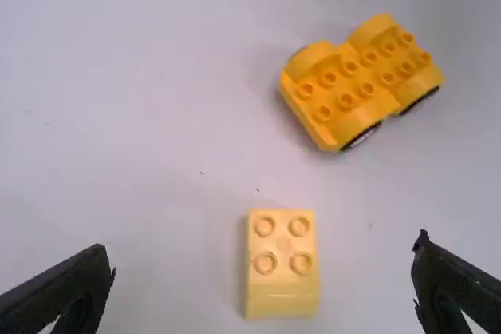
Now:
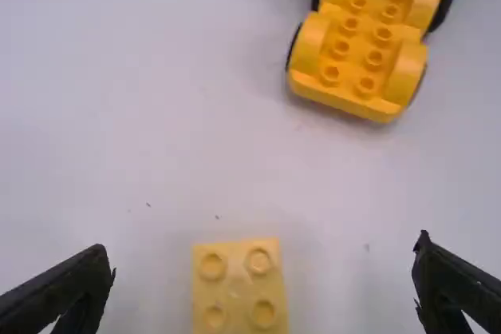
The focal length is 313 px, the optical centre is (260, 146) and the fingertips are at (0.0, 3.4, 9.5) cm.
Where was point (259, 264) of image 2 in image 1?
[299, 227]
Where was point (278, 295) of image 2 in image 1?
[314, 252]
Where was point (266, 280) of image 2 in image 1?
[304, 240]
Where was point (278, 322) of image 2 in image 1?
[313, 271]
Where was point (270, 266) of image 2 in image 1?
[307, 230]
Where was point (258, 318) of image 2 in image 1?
[298, 266]
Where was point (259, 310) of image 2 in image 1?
[299, 261]
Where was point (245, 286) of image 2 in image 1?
[288, 242]
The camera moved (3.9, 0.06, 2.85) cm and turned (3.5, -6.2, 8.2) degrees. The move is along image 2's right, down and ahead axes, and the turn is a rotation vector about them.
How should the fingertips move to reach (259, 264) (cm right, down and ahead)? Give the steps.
Match in image 1: (299, 227)
Lens distortion: small
Corrected for the turn = (299, 227) rotated by (-3.5, 6.2, -8.2) degrees = (348, 241)
Parallax in x = 348 − 259 = 89 px
Pixels from centre = 348 − 260 = 88 px
Depth = (focal length × move right − pixels from centre × move ahead) ÷ parallax = (313 × 3.9 − 88 × 2.85) ÷ 89 = (1220.7 − 250.8) ÷ 89 = 969.9 ÷ 89 = 10.9 cm
Right of the camera = (x − centre x) × depth ÷ focal length = (259 − 260) × 10.9 ÷ 313 = 0.0 cm
Down from the camera = (y − centre y) × depth ÷ focal length = (264 − 146) × 10.9 ÷ 313 = 4.1 cm
Offset = (right, down, depth) − fingertips = (0.0, 4.1, 10.9) − (0.0, 3.4, 9.5) = (0.0, 0.7, 1.4) cm
Between the fingers? maybe
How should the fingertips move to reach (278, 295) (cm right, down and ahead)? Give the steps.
Match in image 1: (314, 252)
Lens distortion: small
Corrected for the turn = (314, 252) rotated by (-3.5, 6.2, -8.2) degrees = (368, 265)
Parallax in x = 368 − 278 = 90 px
Pixels from centre = 368 − 260 = 108 px
Depth = (focal length × move right − pixels from centre × move ahead) ÷ parallax = (313 × 3.9 − 108 × 2.85) ÷ 90 = (1220.7 − 307.8) ÷ 90 = 912.9 ÷ 90 = 10.1 cm
Right of the camera = (x − centre x) × depth ÷ focal length = (278 − 260) × 10.1 ÷ 313 = 0.6 cm
Down from the camera = (y − centre y) × depth ÷ focal length = (295 − 146) × 10.1 ÷ 313 = 4.8 cm
Offset = (right, down, depth) − fingertips = (0.6, 4.8, 10.1) − (0.0, 3.4, 9.5) = (0.6, 1.4, 0.6) cm
Between the fingers? maybe
